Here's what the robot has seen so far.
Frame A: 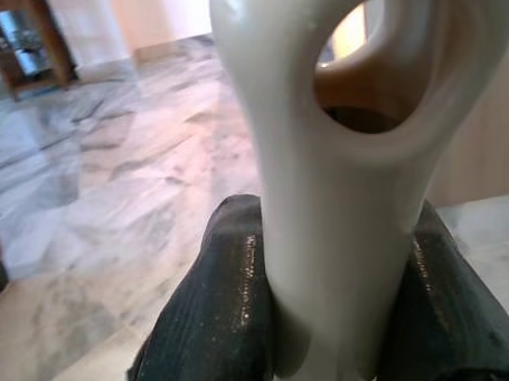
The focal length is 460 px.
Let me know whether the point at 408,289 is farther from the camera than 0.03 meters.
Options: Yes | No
Yes
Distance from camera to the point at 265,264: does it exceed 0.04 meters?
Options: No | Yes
Yes
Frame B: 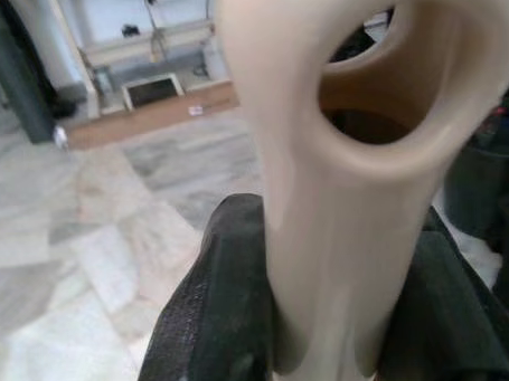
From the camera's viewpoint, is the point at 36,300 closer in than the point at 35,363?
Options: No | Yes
No
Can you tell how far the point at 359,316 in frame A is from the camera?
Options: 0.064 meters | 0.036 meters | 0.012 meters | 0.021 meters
0.064 meters
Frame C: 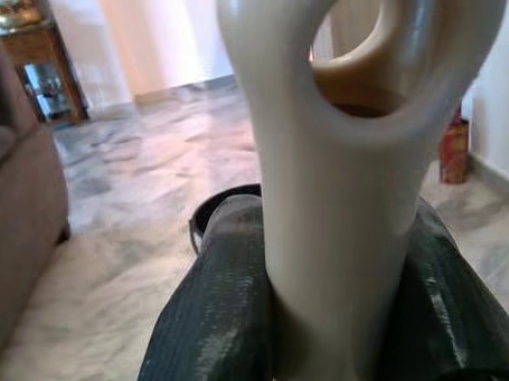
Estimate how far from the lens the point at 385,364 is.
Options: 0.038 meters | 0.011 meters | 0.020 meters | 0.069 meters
0.069 meters
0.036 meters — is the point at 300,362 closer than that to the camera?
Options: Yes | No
No
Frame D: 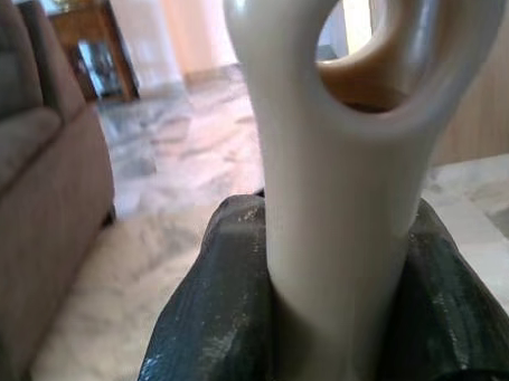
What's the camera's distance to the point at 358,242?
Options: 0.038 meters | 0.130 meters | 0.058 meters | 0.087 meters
0.058 meters
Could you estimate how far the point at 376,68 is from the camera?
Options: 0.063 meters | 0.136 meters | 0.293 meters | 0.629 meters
0.063 meters
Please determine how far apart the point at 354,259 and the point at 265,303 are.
0.014 meters
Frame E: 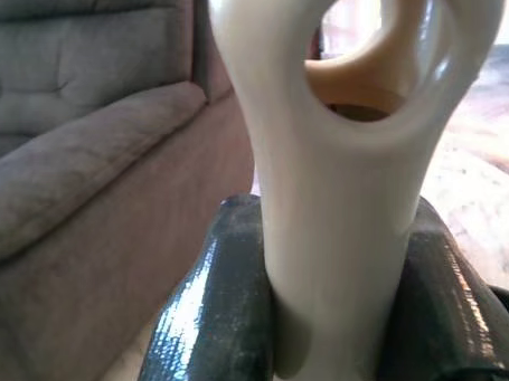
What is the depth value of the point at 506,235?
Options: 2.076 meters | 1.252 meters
1.252 meters
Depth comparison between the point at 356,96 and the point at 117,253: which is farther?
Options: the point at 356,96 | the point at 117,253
the point at 117,253
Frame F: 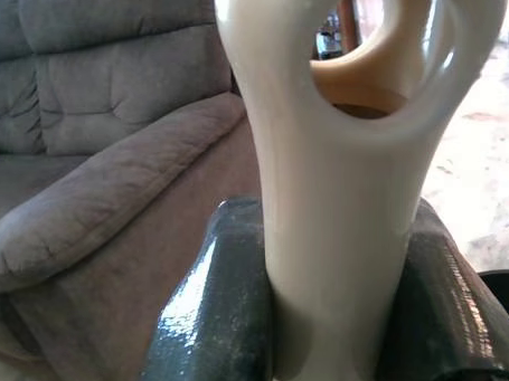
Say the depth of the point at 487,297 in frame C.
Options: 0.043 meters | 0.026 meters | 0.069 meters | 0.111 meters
0.069 meters
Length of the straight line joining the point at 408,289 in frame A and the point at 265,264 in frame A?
0.023 meters
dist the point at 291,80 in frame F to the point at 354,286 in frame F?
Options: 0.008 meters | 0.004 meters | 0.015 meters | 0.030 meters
0.030 meters
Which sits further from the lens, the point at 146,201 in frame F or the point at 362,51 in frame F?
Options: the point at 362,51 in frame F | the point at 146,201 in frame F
the point at 146,201 in frame F
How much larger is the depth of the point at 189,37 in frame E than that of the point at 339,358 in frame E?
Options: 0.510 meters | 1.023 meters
1.023 meters
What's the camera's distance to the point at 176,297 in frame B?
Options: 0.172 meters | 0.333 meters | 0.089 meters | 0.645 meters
0.089 meters
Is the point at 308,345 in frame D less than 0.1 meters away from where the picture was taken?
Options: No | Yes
Yes
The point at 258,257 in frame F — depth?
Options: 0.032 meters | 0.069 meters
0.069 meters
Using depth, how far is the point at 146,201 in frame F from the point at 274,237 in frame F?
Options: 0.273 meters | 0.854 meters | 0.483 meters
0.854 meters
